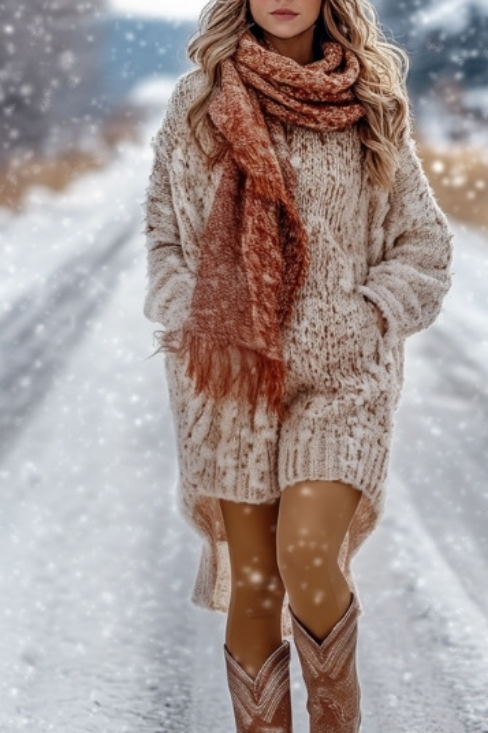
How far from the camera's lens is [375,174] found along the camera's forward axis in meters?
6.28

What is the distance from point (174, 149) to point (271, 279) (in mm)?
587

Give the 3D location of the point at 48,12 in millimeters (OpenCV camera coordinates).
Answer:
(-3508, -6342, 50922)

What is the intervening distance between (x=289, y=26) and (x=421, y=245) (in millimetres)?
605

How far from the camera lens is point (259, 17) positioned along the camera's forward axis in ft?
20.6

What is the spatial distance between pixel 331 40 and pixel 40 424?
8.76 meters

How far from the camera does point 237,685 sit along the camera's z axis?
6.39 metres

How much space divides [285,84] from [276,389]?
654 mm

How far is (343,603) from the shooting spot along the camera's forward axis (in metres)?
6.20

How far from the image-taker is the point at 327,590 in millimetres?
6105

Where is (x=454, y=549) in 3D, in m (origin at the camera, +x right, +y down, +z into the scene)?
(0.81, 0.71, 10.94)

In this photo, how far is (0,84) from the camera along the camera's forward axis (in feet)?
150

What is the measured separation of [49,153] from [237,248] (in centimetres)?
5297

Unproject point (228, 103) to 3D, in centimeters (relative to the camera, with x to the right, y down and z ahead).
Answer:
(-3, -56, 607)

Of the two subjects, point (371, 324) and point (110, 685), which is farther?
point (110, 685)

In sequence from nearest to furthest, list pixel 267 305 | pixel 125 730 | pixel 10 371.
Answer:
pixel 267 305
pixel 125 730
pixel 10 371

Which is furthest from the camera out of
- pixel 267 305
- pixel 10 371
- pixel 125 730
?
pixel 10 371

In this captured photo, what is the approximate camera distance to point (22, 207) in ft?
151

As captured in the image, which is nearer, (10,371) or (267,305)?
(267,305)

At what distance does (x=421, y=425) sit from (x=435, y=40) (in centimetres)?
4923

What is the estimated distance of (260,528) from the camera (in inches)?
252

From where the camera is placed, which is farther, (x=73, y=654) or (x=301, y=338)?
(x=73, y=654)

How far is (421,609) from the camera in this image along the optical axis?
953cm
